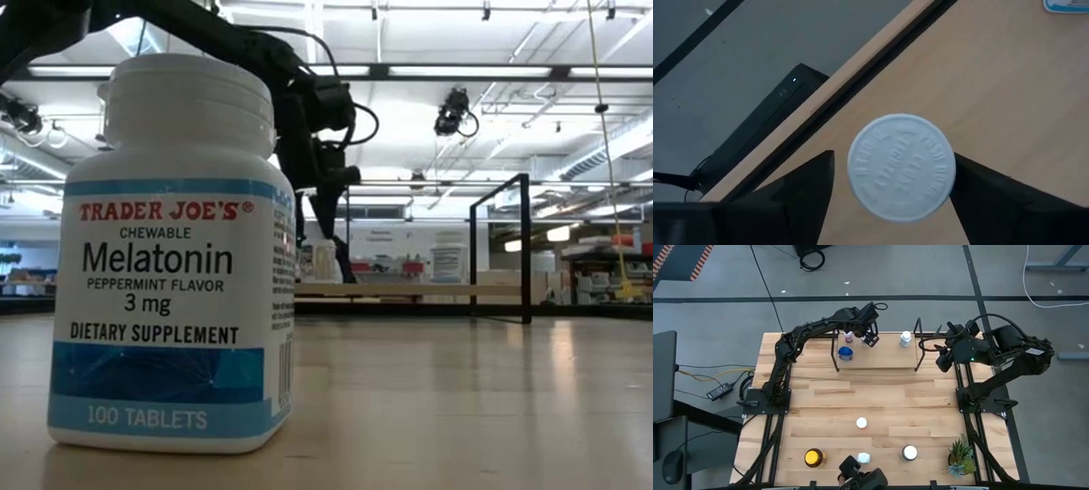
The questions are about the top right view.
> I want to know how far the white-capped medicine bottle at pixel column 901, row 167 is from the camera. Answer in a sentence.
From where the picture was taken, the white-capped medicine bottle at pixel column 901, row 167 is about 80 mm away.
